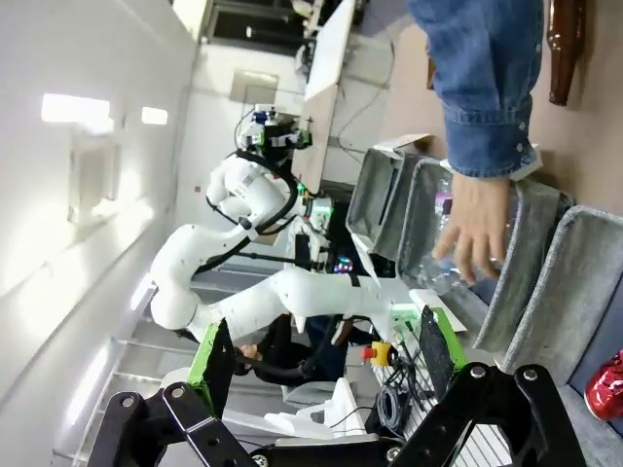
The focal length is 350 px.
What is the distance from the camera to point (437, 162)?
51.6 cm

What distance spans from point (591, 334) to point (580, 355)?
2.8 cm

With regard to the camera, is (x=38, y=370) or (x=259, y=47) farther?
(x=259, y=47)

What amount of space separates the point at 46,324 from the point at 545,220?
3.101m

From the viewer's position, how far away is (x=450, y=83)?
27.3 cm

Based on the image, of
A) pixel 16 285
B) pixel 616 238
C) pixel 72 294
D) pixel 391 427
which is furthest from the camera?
pixel 72 294

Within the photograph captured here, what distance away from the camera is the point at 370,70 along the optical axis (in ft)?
6.958

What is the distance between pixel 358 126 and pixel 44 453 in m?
3.725

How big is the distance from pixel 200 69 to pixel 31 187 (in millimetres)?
3847

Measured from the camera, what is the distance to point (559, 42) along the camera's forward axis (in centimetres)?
31.5

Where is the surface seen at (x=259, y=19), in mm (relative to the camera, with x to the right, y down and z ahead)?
(-817, -3438, 4764)

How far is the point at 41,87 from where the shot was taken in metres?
1.674

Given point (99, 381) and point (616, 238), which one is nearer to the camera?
point (616, 238)

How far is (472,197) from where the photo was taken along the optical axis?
0.355 m

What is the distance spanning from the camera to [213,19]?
466.8 cm

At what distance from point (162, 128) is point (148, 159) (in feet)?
1.607

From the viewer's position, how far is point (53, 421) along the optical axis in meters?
2.277

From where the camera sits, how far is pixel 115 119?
2.895 m

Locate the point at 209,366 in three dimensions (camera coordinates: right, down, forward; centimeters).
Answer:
(-3.5, 4.3, 11.4)

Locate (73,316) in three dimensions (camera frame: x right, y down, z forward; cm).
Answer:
(-223.8, 72.0, 275.5)

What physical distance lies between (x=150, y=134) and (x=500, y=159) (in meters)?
4.291

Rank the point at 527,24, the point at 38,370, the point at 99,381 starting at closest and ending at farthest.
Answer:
the point at 527,24, the point at 38,370, the point at 99,381
